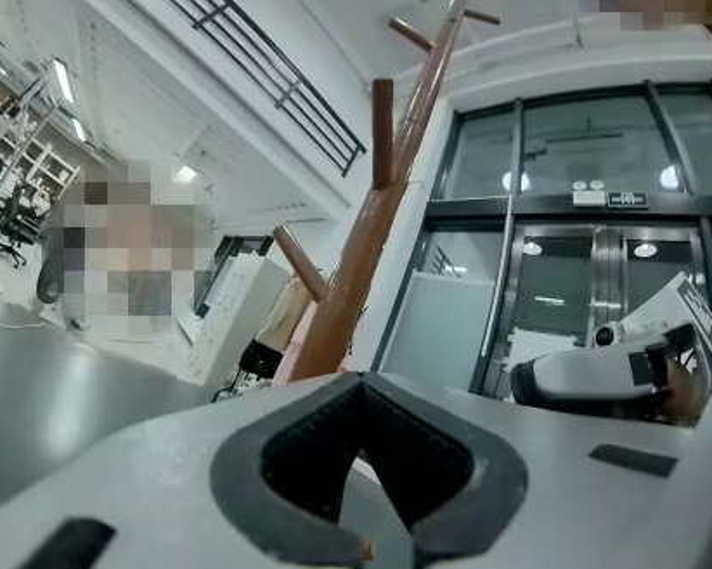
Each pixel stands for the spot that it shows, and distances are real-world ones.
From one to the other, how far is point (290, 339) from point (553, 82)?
437.0 centimetres

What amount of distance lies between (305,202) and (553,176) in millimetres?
3079

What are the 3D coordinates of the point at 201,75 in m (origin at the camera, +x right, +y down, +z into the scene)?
(-1.571, -2.030, 1.885)

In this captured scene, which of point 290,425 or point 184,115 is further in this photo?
point 184,115

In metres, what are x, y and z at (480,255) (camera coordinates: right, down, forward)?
(1.252, -0.266, 2.461)

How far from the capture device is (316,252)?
11.269 feet

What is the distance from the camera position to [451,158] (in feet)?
10.635

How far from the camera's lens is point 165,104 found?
2446mm

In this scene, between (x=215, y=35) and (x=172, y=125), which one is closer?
(x=215, y=35)

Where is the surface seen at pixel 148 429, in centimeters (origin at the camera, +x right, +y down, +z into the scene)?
(-5.9, 4.3, 6.0)

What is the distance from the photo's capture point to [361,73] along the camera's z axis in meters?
3.541

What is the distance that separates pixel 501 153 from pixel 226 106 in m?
3.270

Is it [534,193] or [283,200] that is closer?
[534,193]

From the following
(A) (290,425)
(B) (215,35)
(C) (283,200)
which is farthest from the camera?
(C) (283,200)

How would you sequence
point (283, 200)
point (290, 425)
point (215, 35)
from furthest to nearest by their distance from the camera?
1. point (283, 200)
2. point (215, 35)
3. point (290, 425)

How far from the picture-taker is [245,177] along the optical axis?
368.4 cm

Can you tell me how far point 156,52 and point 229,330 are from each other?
3.022m

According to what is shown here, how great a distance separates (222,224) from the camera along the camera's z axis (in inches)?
214.03

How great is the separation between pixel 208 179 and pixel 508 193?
171.82 inches

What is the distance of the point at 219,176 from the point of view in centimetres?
388.4

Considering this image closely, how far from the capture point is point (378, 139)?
195 millimetres

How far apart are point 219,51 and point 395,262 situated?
3107mm

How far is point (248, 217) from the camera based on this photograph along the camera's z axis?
4.828 meters
